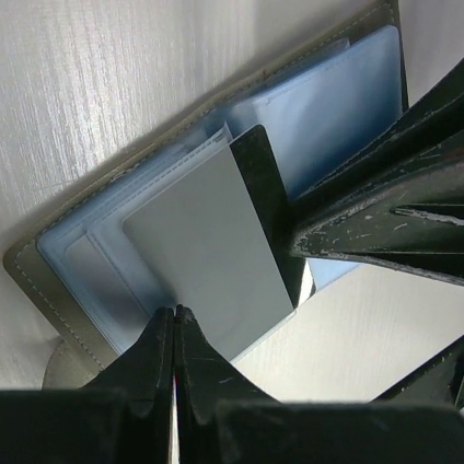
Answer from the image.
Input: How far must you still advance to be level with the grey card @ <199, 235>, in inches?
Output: 0.6in
